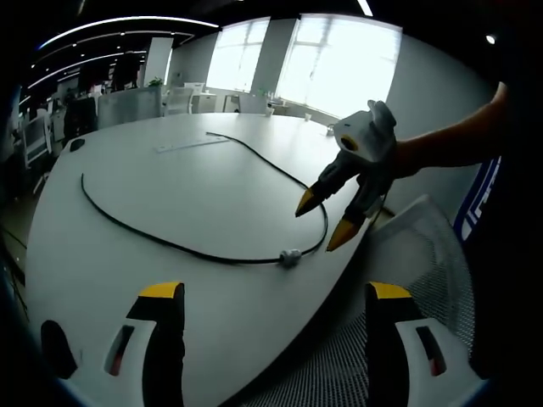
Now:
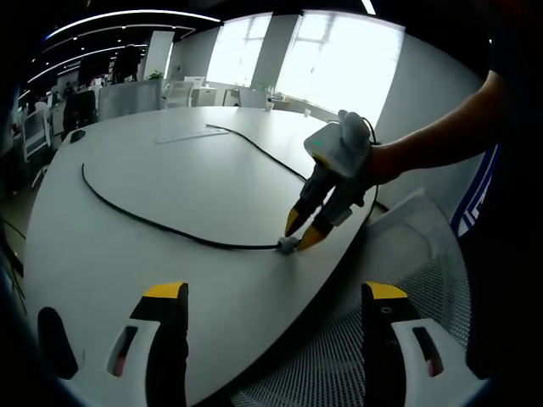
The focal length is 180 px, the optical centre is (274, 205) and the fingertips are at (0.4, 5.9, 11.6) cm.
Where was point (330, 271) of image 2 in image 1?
[334, 282]
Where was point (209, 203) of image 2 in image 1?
[208, 216]
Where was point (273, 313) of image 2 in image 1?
[276, 325]
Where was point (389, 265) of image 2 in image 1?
[395, 272]
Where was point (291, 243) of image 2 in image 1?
[293, 257]
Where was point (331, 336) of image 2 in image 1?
[336, 344]
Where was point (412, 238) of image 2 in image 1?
[417, 243]
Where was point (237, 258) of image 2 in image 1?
[237, 272]
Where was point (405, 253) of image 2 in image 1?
[410, 259]
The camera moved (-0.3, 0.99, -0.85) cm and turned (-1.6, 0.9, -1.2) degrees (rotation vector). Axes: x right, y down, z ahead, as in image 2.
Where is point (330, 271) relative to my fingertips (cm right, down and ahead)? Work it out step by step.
In image 1: (334, 282)
Lens distortion: small
With the camera's turn undone = (334, 282) rotated by (1.6, -0.9, 1.2) degrees = (329, 277)
Parallax in y = 277 − 271 = 6 px, too small to triangulate
Estimated depth ≈ 26.1 cm
Right of the camera ≈ 8.8 cm
Down from the camera ≈ 10.4 cm
From the fingertips = (right, down, depth) − fingertips = (8.8, 10.4, 26.1) − (0.4, 5.9, 11.6) = (8.4, 4.5, 14.5) cm
Between the fingers? no
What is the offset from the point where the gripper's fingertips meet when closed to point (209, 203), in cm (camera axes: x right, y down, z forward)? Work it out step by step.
In image 1: (208, 216)
Lens distortion: small
With the camera's turn undone = (208, 216) rotated by (1.6, -0.9, 1.2) degrees = (205, 210)
Parallax in y = 210 − 203 = 7 px, too small to triangulate
Estimated depth ≈ 31.1 cm
Right of the camera ≈ -11.8 cm
Down from the camera ≈ -0.3 cm
From the fingertips = (right, down, depth) − fingertips = (-11.8, -0.3, 31.1) − (0.4, 5.9, 11.6) = (-12.2, -6.2, 19.5) cm
Between the fingers? no
